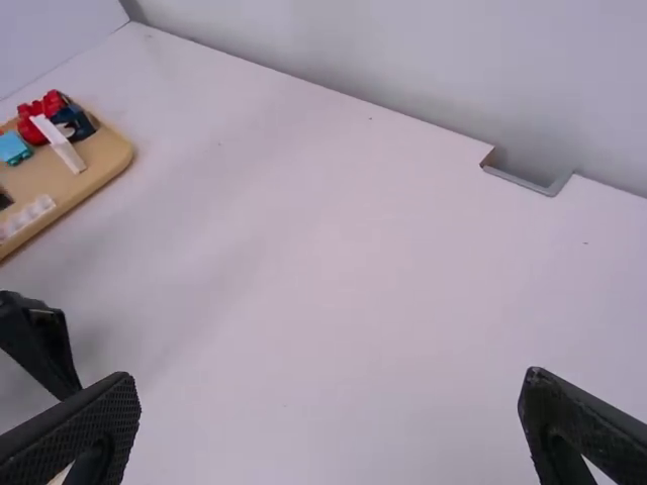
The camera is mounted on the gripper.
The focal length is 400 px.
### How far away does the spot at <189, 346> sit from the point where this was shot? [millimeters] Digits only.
294

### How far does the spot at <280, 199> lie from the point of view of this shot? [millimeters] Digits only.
364

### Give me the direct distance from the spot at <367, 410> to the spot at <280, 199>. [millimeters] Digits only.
200

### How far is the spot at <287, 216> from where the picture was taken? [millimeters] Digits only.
349

